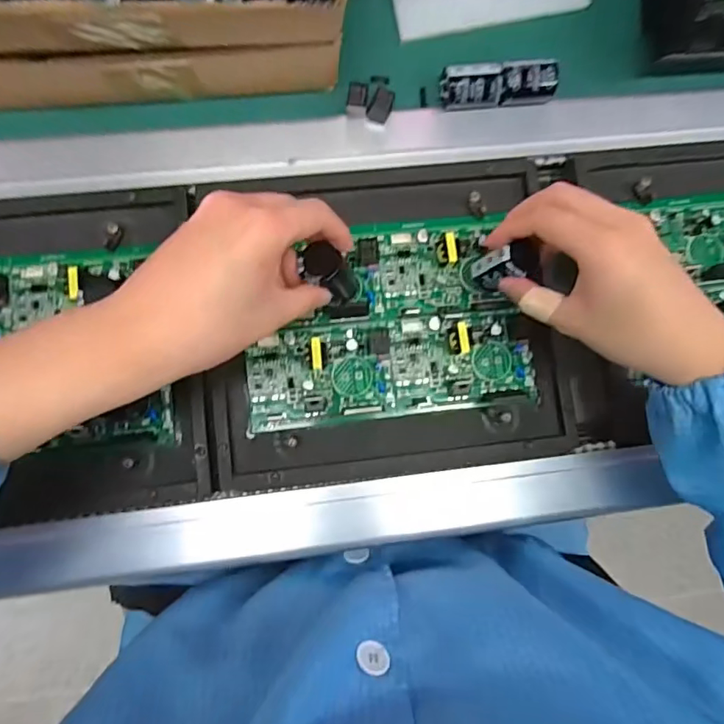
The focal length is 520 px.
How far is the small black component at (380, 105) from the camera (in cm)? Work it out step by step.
Opposite edges: (388, 87), (371, 122)
Real span ~ 3.0 cm
Span in the image = sqrt((388 - 371)**2 + (122 - 87)**2) = 39 px
Distance = focal length * real span / span in the image = 520 * 3.0 / 39 = 40.0 cm
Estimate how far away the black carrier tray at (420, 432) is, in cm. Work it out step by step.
Opposite edges: (205, 379), (567, 381)
Real span ~ 27.5 cm
Span in the image = sqrt((567 - 205)**2 + (381 - 379)**2) = 362 px
Distance = focal length * real span / span in the image = 520 * 27.5 / 362 = 39.5 cm
